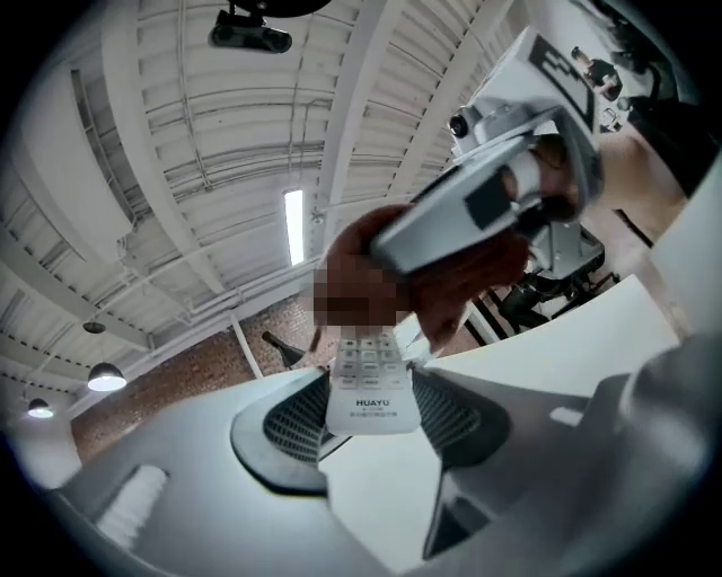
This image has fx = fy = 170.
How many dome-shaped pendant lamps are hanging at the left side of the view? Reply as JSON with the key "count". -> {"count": 2}
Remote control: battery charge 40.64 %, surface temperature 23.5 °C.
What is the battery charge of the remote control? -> 40.64 %
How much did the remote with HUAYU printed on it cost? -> The photo can't tell me what the remote cost.
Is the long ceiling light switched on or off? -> The long ceiling light is switched on.
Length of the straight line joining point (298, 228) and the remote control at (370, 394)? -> Looks like 2.09 m.
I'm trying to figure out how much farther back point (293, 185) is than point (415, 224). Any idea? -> The gap is 1.92 m.
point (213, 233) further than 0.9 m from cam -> yes
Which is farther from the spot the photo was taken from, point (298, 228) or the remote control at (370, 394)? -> Point (298, 228) is farther.
